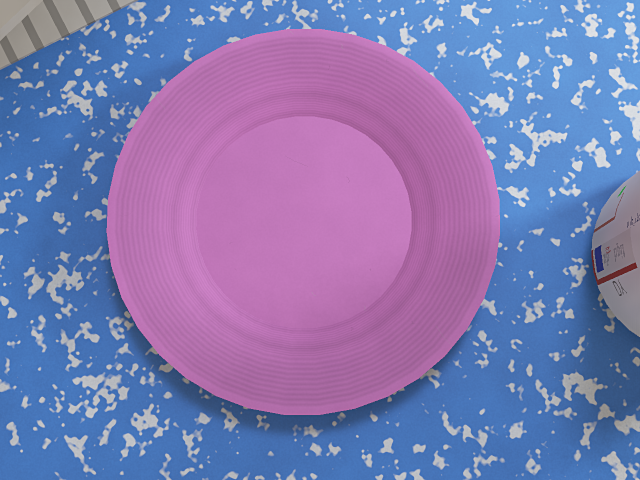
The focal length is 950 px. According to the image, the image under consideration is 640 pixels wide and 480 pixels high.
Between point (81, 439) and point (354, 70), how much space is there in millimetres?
190

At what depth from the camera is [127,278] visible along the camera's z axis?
38.6cm

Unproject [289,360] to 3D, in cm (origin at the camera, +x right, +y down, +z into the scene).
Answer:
(-1.2, 4.8, 38.3)

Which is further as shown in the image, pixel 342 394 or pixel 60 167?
pixel 60 167

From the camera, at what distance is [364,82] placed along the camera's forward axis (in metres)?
0.401

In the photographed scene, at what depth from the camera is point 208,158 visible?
40.3cm

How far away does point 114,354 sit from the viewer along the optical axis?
0.395 meters

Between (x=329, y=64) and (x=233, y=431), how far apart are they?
15.7cm

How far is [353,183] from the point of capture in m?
0.402

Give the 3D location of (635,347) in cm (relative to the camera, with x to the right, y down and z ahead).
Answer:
(13.0, 4.4, 39.3)

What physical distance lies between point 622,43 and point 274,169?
0.528ft

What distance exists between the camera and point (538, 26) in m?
0.416

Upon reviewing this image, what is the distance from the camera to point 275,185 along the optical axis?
1.319ft

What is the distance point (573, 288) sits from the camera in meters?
0.397

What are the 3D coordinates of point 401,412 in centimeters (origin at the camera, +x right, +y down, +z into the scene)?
(3.3, 7.0, 38.9)

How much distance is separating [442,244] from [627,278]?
75 mm

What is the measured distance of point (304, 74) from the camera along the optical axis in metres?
0.403

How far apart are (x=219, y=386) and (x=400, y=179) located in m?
0.114
